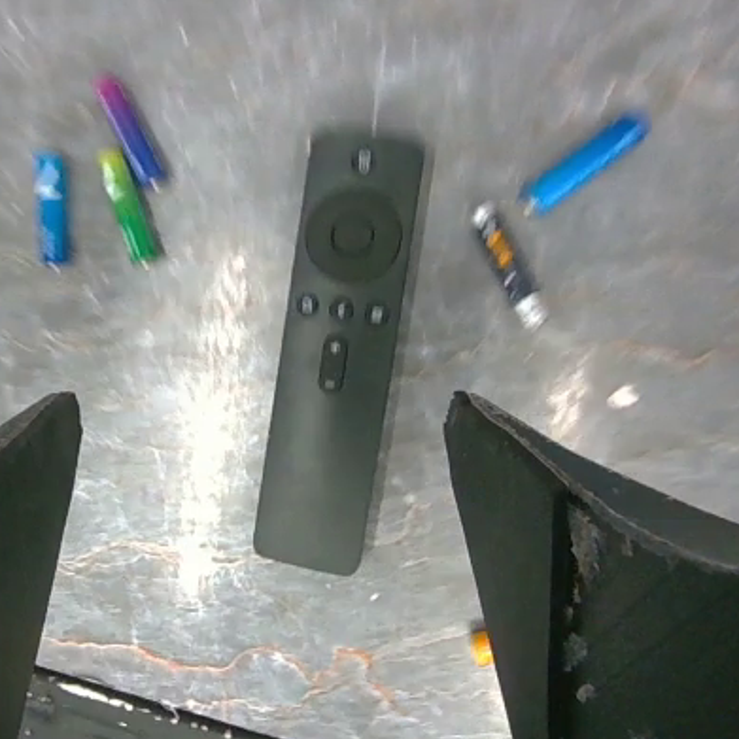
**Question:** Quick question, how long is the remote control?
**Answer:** Roughly 14.8 cm.

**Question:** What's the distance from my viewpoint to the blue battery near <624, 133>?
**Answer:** The blue battery near <624, 133> sits about 23.0 cm away.

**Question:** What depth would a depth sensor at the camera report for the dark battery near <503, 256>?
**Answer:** Around 23.9 cm.

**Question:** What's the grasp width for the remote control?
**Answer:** Best guess: 3.8 cm.

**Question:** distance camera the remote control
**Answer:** The remote control sits about 24.5 cm away.

